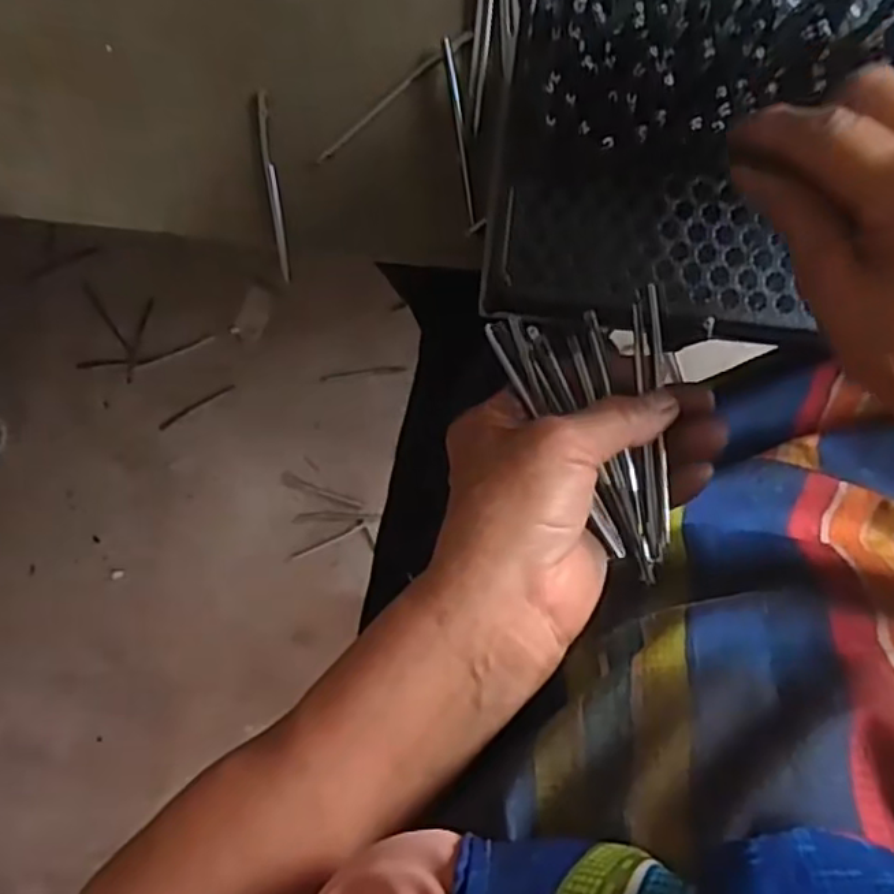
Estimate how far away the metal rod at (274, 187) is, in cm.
45.4
